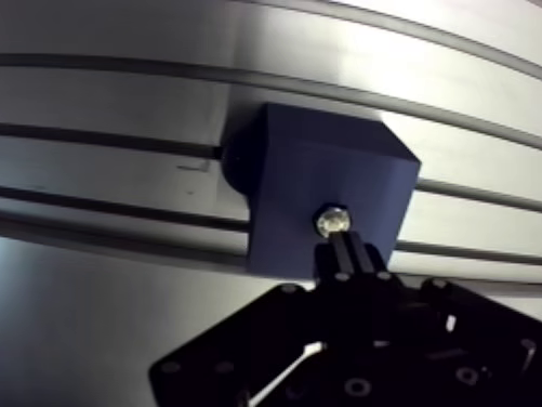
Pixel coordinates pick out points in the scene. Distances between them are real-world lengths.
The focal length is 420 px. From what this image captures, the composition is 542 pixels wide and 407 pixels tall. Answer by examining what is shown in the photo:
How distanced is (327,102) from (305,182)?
0.251ft

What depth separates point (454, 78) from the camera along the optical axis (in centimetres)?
23.8

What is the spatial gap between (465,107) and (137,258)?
24.7cm

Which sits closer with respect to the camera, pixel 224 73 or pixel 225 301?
pixel 224 73

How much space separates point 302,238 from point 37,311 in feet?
0.810

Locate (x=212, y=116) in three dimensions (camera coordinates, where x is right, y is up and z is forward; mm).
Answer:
(-35, 53, 248)

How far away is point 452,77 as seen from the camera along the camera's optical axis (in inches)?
9.36

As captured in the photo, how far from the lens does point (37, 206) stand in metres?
0.273

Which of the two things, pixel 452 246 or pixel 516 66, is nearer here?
pixel 516 66

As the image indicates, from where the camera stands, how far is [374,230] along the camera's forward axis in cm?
20.5

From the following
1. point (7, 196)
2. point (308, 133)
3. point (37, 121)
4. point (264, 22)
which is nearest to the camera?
point (308, 133)

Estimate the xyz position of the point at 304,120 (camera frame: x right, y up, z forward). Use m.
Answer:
(0.018, 0.044, 0.219)

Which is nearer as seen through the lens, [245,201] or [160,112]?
[160,112]

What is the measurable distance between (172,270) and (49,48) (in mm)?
174

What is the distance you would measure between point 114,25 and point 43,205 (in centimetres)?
14.1

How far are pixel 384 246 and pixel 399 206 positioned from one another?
0.023 meters

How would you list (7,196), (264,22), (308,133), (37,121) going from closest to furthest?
(308,133), (264,22), (37,121), (7,196)

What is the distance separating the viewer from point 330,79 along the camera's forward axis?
0.239 meters

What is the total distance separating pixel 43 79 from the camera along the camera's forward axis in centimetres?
23.1

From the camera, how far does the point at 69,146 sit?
0.253m

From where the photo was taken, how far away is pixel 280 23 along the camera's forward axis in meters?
0.223

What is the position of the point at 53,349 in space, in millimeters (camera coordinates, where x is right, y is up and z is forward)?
(-198, -132, 324)

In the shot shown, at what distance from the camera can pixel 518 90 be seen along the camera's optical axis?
241mm
